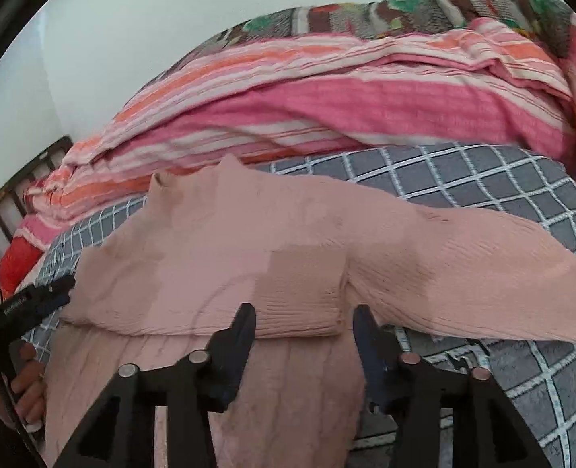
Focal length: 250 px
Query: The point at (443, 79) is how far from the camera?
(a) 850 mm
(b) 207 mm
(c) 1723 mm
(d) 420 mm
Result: b
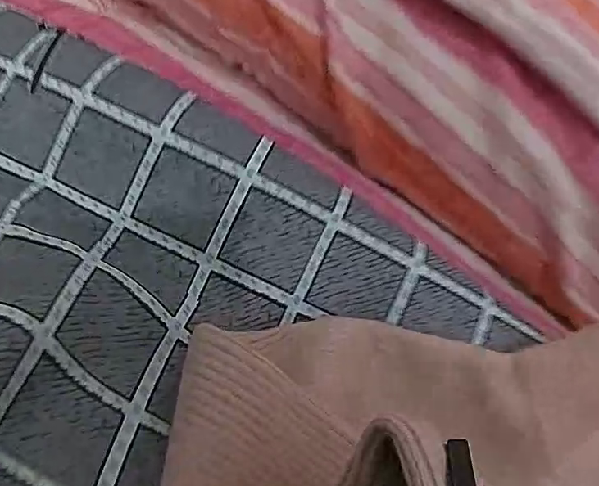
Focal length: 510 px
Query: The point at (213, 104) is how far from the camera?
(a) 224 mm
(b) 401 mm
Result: a
